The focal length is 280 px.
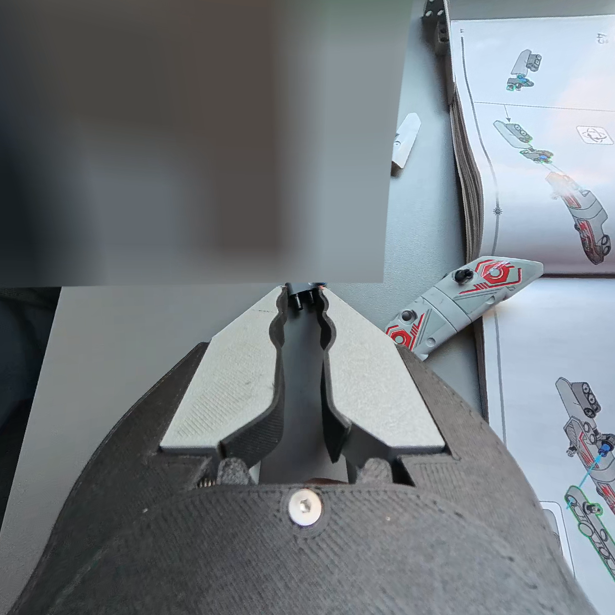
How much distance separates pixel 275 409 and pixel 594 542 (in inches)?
6.13

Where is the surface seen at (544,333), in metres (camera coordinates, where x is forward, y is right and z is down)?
(0.136, 0.115, 0.013)

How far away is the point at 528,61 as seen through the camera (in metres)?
0.19

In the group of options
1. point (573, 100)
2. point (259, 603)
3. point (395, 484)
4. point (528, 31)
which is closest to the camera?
point (259, 603)

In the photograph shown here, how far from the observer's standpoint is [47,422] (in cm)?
14.3

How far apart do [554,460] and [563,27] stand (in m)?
0.28

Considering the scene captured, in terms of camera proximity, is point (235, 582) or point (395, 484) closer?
point (235, 582)

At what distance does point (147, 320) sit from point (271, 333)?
9.7cm

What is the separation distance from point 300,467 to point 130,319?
124 millimetres

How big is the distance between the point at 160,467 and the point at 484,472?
0.07m

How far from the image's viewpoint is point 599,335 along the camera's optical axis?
13.5 cm

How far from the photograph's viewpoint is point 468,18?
8.21 inches

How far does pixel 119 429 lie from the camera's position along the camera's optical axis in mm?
65

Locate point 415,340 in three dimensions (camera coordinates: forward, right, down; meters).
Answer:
(0.134, 0.052, 0.016)

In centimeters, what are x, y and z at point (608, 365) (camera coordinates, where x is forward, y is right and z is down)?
(13.3, 14.2, 2.8)

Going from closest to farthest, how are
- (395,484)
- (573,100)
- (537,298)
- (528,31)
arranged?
(395,484) < (537,298) < (573,100) < (528,31)

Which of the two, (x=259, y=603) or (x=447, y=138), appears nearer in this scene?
(x=259, y=603)

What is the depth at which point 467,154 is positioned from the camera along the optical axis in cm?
16.1

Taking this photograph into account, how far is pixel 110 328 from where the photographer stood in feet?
0.51

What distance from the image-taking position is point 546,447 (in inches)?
5.00

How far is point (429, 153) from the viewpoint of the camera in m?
0.18

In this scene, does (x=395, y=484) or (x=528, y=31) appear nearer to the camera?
(x=395, y=484)

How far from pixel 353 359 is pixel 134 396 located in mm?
125
